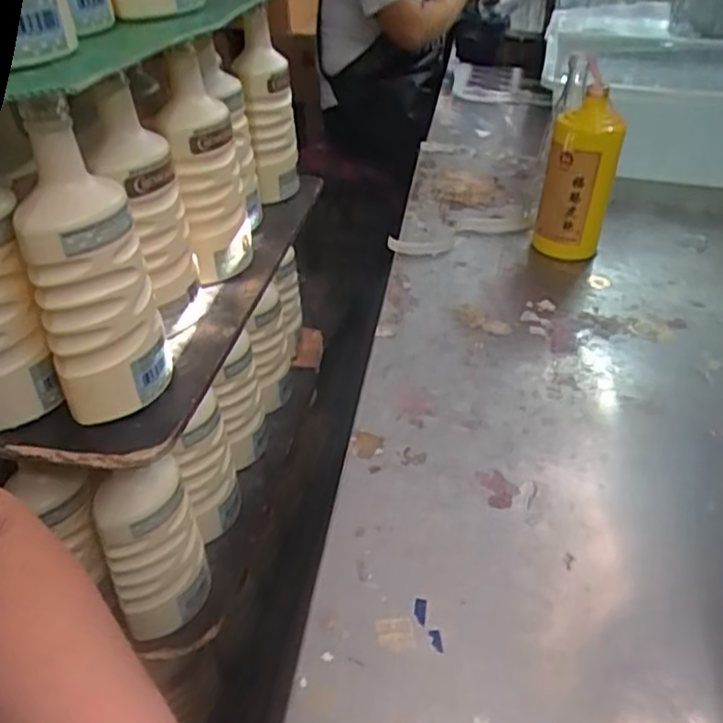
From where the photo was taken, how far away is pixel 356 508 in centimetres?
50.4

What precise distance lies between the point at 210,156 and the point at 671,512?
1.641 ft

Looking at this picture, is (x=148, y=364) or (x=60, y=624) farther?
(x=148, y=364)

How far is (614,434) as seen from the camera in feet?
1.960

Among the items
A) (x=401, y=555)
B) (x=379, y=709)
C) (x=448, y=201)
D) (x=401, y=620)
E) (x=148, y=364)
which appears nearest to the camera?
(x=379, y=709)

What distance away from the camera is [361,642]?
0.416 m

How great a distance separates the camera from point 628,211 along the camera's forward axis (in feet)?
3.048

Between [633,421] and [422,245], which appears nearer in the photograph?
[633,421]

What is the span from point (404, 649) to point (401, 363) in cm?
29.3

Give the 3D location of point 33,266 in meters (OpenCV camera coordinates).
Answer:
(-0.222, -0.064, 0.459)

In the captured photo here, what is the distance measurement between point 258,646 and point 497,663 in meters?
0.603

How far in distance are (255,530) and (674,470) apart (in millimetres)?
465

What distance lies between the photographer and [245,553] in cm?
78.7

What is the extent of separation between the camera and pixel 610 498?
534 mm

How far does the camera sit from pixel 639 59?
39.41 inches

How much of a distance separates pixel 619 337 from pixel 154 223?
1.556 feet

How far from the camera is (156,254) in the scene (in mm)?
606

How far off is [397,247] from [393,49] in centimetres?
54.1

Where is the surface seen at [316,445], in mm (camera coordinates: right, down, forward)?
(-74, 137, 1105)

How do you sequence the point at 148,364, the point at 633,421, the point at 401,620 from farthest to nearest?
the point at 633,421 → the point at 148,364 → the point at 401,620

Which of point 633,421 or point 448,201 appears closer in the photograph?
point 633,421

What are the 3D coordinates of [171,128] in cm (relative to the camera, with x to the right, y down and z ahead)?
(-16.6, -20.4, 59.3)

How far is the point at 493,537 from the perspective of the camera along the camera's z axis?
49.3cm
